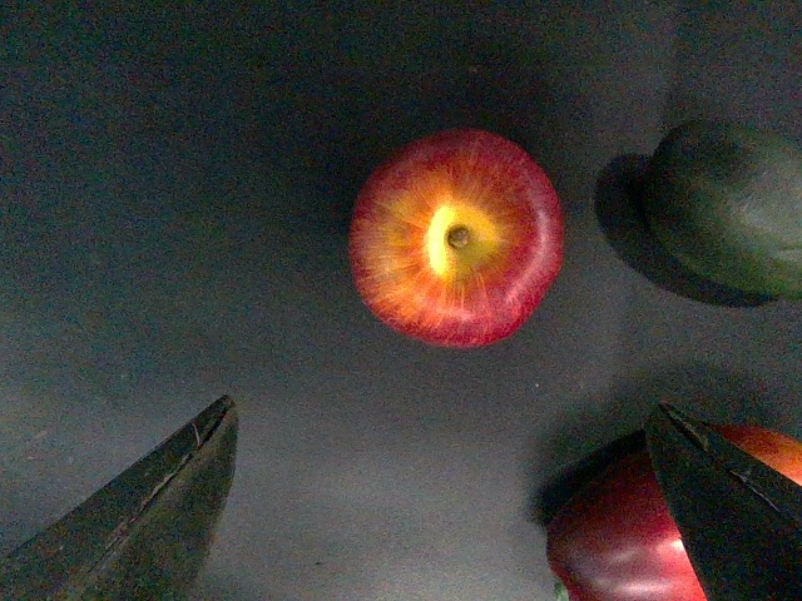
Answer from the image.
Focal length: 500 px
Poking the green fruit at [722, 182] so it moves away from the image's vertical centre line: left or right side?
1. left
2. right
1.
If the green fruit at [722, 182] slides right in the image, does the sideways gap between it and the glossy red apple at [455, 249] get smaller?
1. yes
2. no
2.
